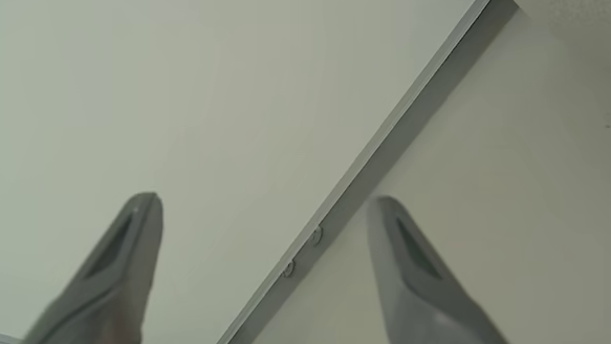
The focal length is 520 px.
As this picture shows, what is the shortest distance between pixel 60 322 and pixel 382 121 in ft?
2.465

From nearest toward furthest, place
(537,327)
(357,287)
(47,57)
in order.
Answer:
(537,327)
(47,57)
(357,287)

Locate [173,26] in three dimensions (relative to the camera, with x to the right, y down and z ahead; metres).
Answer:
(-0.174, -0.191, 0.659)

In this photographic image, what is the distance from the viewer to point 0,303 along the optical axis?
2.700 ft

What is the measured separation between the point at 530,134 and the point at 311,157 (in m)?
0.303

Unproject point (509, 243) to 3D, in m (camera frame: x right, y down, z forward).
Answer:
(0.240, 0.085, 0.640)

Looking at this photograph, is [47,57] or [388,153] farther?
[388,153]

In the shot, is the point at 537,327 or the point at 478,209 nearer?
the point at 537,327

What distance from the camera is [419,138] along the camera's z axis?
84.3 centimetres

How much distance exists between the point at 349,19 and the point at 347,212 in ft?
1.158

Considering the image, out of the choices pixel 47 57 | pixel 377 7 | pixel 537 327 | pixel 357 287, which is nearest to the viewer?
pixel 537 327

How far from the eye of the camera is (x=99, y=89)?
0.677 m

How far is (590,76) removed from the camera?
63.0 centimetres

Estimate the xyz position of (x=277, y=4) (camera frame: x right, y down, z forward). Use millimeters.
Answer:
(-38, -221, 676)

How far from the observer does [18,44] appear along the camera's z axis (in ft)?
2.038

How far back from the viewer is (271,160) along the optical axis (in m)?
0.797

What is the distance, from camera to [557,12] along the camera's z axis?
37.7cm

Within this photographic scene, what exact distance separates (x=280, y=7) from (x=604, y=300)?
0.491m

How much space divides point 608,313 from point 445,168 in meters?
0.300

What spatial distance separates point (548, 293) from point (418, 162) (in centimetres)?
30.1

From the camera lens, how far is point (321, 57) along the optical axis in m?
0.728

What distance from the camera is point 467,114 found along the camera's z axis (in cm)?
77.4

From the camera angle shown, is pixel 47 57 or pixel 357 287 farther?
pixel 357 287
